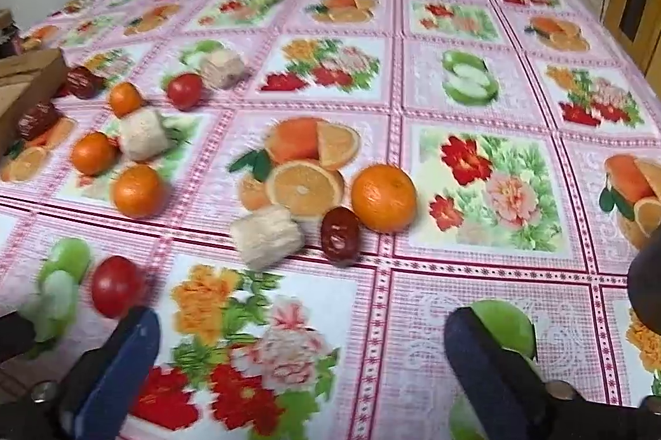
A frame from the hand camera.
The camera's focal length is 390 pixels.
Looking at the picture, what's the actual width of the date at [340, 236] in cm?
2.1cm

Measure longest side of the date at [340, 236].
(A) 0.8cm
(B) 6.5cm
(C) 3.2cm
(D) 1.6cm
C

Quick check: how far is the tomato at [117, 287] from the date at [340, 236]?
(A) 6.5cm
(B) 11.4cm
B

